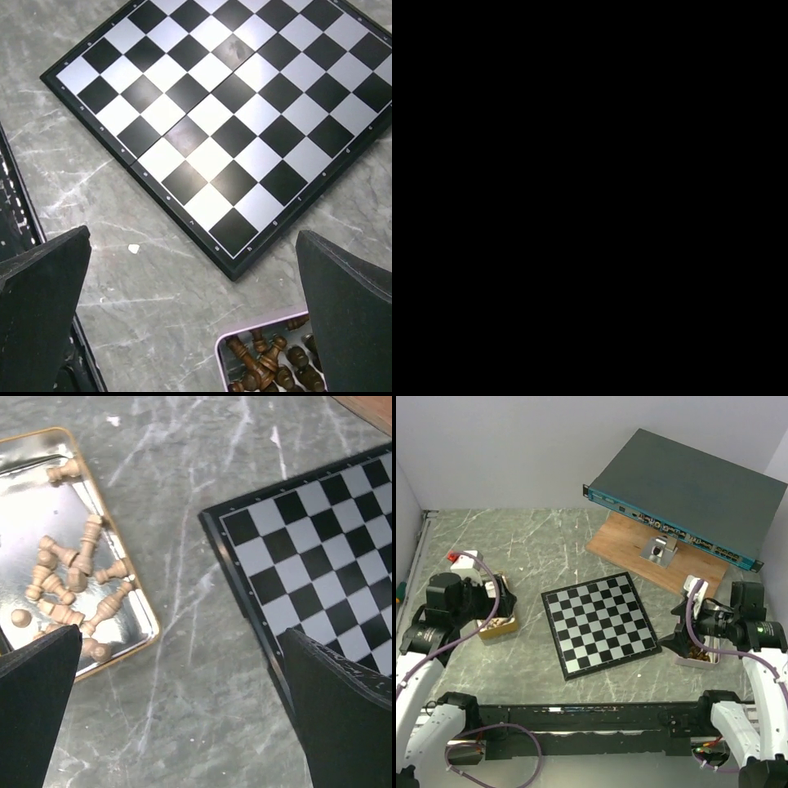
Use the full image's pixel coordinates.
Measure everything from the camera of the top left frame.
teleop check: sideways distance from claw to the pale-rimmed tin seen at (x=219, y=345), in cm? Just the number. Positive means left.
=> -1.8
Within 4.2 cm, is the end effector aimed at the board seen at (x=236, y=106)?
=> No
